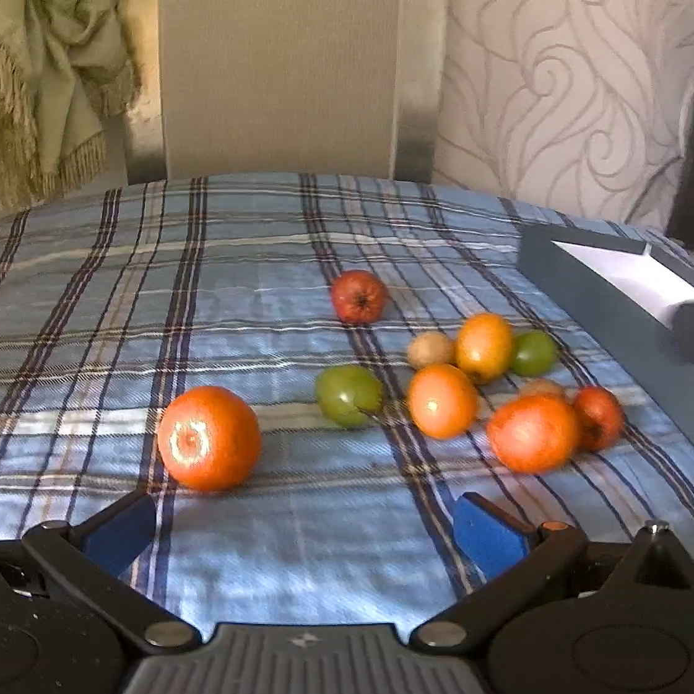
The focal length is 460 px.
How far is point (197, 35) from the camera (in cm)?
41.5
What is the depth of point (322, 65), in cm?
45.3
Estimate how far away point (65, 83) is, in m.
0.344
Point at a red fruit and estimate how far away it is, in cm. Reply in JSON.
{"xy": [357, 291], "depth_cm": 26.2}
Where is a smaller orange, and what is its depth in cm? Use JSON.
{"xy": [443, 400], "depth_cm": 18.9}
